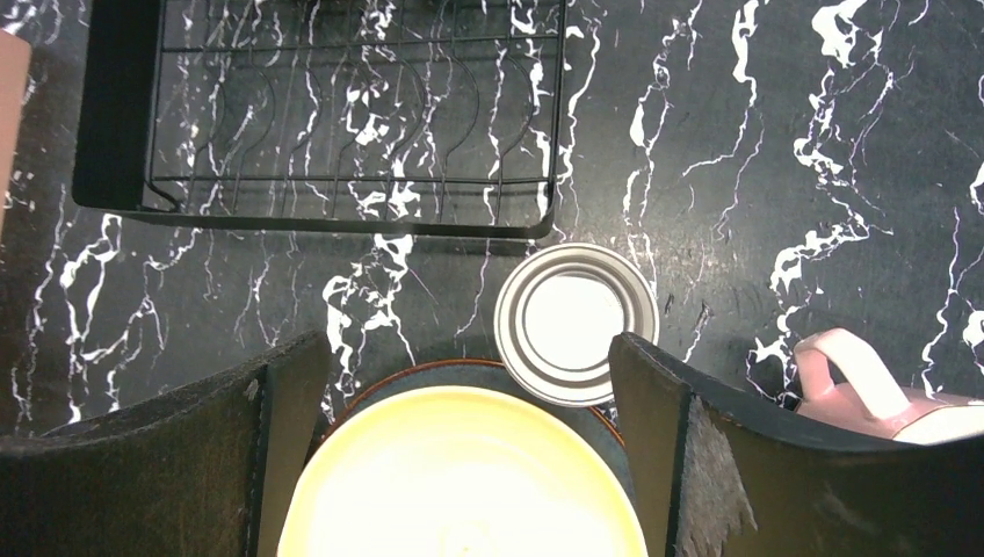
Input: From the camera's view, which way should the gripper move to reach the steel cup at column 576, row 324: right or left?
Output: right
Input: From the camera's spot, on which side of the pink mug at column 870, row 396 should I tell someone to look for the steel cup at column 576, row 324, right or left?
Output: left
